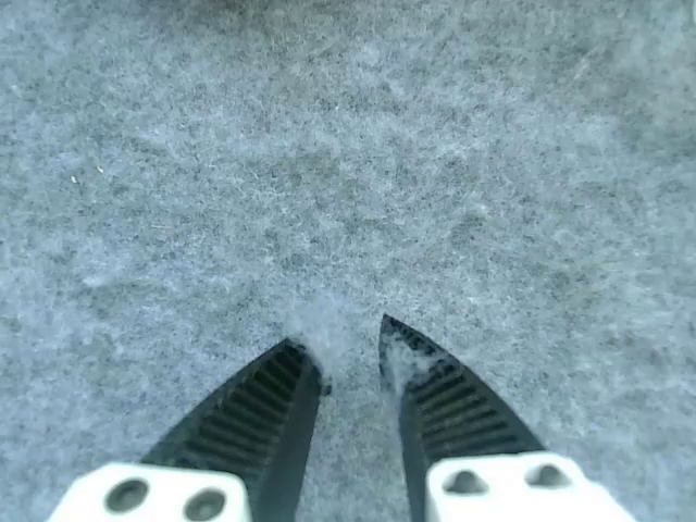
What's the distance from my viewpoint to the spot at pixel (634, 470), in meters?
0.128 m
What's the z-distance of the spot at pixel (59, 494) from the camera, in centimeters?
13.8 cm
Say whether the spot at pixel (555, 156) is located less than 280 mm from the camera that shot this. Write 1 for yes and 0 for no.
1
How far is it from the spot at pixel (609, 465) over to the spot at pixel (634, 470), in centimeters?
0.6 cm
